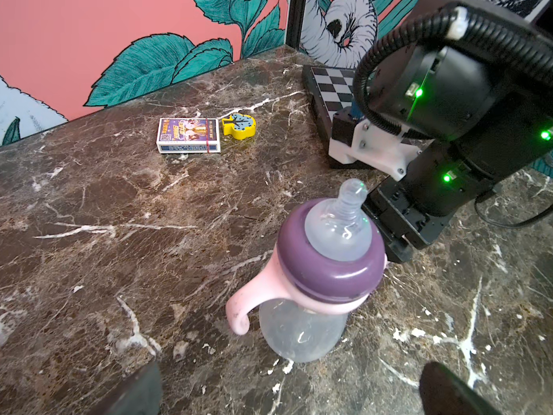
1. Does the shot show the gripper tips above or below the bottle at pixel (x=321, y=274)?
In the shot, the gripper tips are below the bottle at pixel (x=321, y=274).
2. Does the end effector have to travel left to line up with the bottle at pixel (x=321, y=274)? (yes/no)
no
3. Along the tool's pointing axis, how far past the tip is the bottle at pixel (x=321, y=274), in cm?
It's 5.3 centimeters.
